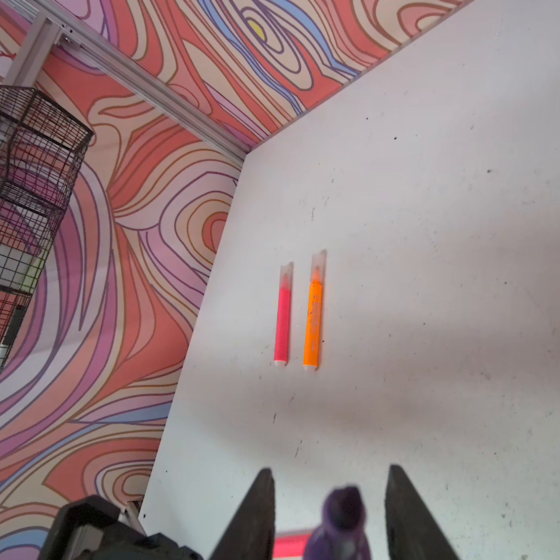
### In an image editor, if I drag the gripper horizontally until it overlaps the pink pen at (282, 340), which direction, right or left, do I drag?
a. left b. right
a

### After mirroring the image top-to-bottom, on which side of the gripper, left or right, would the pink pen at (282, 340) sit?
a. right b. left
b

